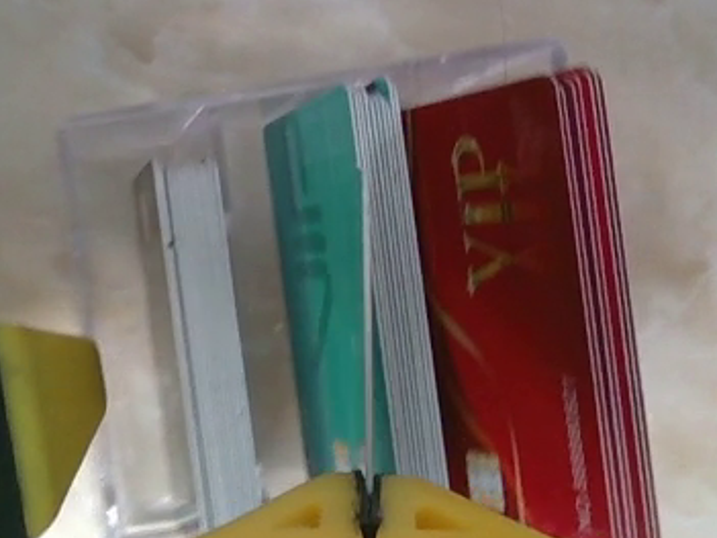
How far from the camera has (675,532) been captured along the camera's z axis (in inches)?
8.37

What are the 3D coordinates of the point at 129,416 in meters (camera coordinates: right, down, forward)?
(-0.059, 0.038, 0.212)

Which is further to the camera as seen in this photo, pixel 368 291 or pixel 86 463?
pixel 86 463

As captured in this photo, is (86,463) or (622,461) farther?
(86,463)

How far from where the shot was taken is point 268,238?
20.8 cm

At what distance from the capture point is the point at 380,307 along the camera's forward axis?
0.141 m

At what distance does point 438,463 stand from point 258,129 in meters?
0.103

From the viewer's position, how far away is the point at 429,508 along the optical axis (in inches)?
3.26

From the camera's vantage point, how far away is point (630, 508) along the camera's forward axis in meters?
0.137

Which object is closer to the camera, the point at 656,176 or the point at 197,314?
the point at 197,314

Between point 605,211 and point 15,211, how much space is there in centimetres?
15.1

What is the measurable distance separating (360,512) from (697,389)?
156mm

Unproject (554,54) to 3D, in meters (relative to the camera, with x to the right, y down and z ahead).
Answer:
(0.051, -0.056, 0.205)

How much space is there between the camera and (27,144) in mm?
208

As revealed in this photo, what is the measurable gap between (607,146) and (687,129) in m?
0.085

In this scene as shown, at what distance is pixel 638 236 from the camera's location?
0.207 m

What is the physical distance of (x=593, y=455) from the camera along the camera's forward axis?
0.454 ft

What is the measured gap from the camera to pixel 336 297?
15.4 centimetres

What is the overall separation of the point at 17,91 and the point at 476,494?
5.95 inches

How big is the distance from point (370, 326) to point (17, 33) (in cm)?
13.1

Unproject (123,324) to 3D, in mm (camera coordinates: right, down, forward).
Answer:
(-61, 14, 211)
